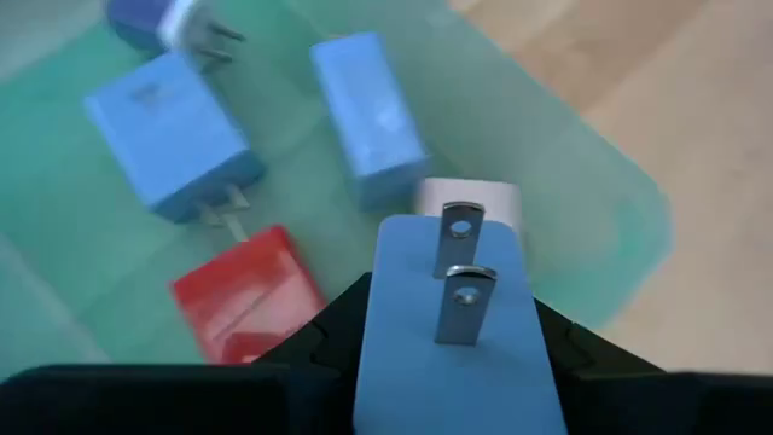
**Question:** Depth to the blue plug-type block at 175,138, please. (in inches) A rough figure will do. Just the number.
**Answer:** 6

